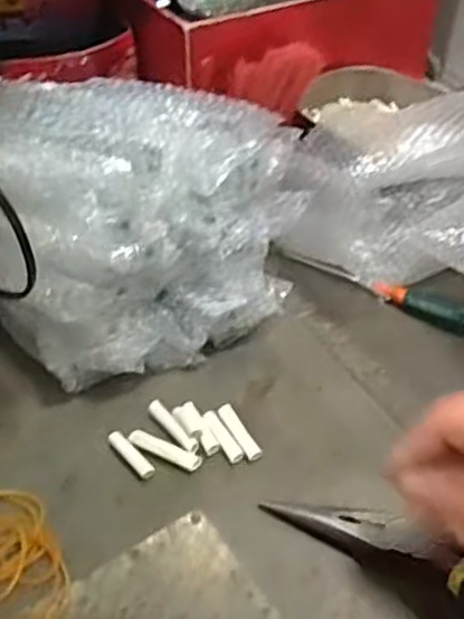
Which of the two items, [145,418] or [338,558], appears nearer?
[338,558]

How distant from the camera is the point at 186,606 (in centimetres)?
31.9

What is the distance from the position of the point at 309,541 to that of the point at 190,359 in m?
0.140

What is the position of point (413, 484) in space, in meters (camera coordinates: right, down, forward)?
(0.075, 0.072, 0.298)

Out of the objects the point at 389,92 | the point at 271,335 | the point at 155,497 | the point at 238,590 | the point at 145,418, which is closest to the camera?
the point at 238,590

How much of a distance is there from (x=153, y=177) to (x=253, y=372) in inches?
5.19

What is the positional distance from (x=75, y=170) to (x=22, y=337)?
0.136 meters

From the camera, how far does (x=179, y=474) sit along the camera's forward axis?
37.8 cm

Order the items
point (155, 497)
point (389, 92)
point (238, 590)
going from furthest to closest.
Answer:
point (389, 92)
point (155, 497)
point (238, 590)

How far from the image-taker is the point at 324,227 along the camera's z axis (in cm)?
51.7

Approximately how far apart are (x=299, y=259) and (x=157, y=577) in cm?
26.4

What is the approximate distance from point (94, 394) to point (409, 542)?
0.195 m

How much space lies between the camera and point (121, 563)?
1.108 ft

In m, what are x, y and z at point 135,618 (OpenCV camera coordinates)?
(-0.043, 0.139, 0.315)

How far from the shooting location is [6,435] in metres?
0.400

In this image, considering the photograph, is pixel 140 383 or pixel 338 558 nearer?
pixel 338 558

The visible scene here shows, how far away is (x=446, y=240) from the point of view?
45.2 centimetres

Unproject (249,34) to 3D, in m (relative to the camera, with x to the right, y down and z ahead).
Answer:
(0.014, -0.224, 0.602)

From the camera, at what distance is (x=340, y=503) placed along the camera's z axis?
0.363m

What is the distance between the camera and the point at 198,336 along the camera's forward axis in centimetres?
43.4

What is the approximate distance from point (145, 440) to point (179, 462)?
0.082 feet

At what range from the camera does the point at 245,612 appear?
1.049 feet

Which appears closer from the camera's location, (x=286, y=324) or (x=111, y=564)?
(x=111, y=564)
